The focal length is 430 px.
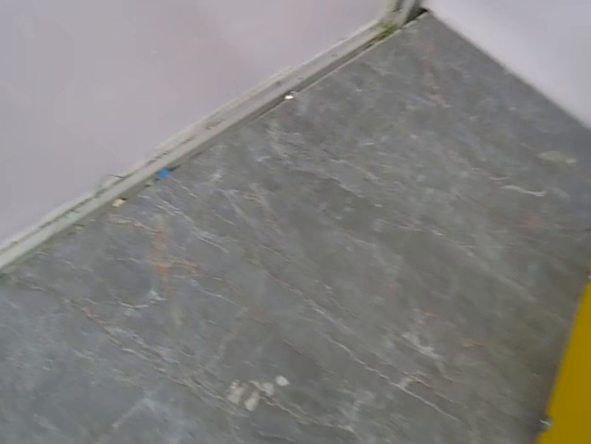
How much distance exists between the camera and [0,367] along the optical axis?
243 millimetres

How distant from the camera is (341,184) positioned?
0.357m

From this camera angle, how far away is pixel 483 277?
33.4 centimetres

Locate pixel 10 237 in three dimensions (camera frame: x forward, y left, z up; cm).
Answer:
(29.2, 19.4, -1.0)

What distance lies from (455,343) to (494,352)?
29 millimetres

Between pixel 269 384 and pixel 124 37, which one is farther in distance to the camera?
pixel 124 37

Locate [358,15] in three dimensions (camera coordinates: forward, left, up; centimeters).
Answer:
(49.8, -7.0, 21.6)

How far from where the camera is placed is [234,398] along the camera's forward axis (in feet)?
0.843

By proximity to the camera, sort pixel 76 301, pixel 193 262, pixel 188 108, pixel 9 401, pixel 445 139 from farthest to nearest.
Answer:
pixel 445 139 > pixel 188 108 > pixel 193 262 > pixel 76 301 > pixel 9 401

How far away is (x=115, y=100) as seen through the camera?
1.006ft

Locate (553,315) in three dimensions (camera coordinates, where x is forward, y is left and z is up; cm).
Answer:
(32.8, -19.4, -6.6)

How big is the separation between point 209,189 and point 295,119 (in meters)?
0.106

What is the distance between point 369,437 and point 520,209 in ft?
0.762

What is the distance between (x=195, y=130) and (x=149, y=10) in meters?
0.098

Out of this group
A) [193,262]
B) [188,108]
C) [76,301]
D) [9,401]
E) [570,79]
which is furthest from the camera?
[570,79]

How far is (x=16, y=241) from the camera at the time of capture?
29.1 centimetres

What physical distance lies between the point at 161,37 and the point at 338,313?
22.0 cm

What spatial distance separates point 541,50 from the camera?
482mm

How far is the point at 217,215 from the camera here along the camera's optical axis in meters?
0.321

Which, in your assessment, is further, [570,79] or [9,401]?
[570,79]

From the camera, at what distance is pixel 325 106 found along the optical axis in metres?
0.404

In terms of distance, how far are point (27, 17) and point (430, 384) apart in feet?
1.017

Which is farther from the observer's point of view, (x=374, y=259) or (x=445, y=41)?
(x=445, y=41)
